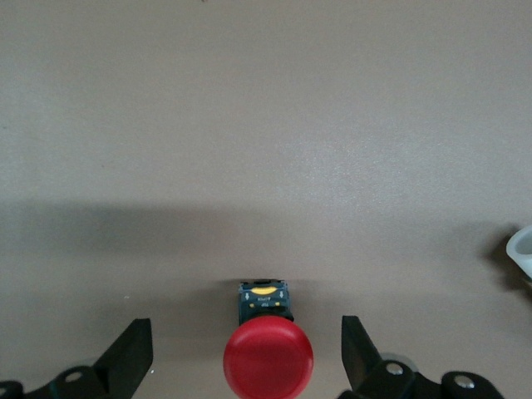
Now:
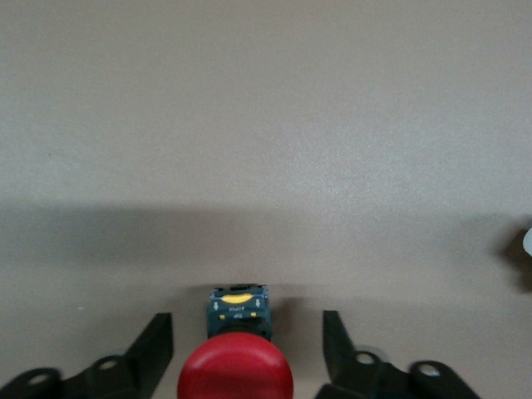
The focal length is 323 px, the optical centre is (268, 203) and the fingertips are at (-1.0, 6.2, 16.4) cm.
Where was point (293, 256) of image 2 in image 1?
[308, 256]
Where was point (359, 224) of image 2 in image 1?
[365, 229]
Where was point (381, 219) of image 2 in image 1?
[384, 225]
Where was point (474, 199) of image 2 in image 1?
[465, 209]
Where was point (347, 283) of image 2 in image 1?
[354, 279]
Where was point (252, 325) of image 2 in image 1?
[277, 312]
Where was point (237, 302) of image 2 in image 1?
[264, 294]
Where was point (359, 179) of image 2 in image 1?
[366, 191]
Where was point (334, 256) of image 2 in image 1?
[343, 256]
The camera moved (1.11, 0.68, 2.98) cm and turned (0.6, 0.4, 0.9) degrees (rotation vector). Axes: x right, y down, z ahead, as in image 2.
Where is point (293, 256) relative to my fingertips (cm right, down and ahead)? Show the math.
Match in image 1: (308, 256)
Lens distortion: small
Corrected for the turn = (308, 256) rotated by (-0.6, -0.4, -0.9) degrees = (307, 259)
Disparity in x = 307 - 293 = 14 px
Pixels from centre = 307 - 268 = 39 px
Depth = (focal length · move right - pixels from centre · move ahead) / disparity = (323 · 1.11 - 39 · 2.98) / 14 = (358.53 - 116.22) / 14 = 242.31 / 14 = 17.3 cm
Right of the camera = (x - centre x) · depth / focal length = (293 - 268) · 17.3 / 323 = 1.3 cm
Down from the camera = (y - centre y) · depth / focal length = (256 - 203) · 17.3 / 323 = 2.8 cm
Offset = (right, down, depth) - fingertips = (1.3, 2.8, 17.3) - (-1.0, 6.2, 16.4) = (2.3, -3.4, 0.9) cm
If I closed now, would that point be between the fingertips? no
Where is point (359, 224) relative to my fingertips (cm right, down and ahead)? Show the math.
Match in image 1: (365, 229)
Lens distortion: small
Corrected for the turn = (365, 229) rotated by (-0.6, -0.4, -0.9) degrees = (363, 231)
Disparity in y = 231 - 224 = 7 px, too small to triangulate
Depth by eye ≈ 18.4 cm
Right of the camera = (x - centre x) · depth / focal length = (359 - 268) · 18.4 / 323 = 5.2 cm
Down from the camera = (y - centre y) · depth / focal length = (224 - 203) · 18.4 / 323 = 1.2 cm
Offset = (right, down, depth) - fingertips = (5.2, 1.2, 18.4) - (-1.0, 6.2, 16.4) = (6.2, -5.0, 2.0) cm
If I closed now, would that point be between the fingertips? no
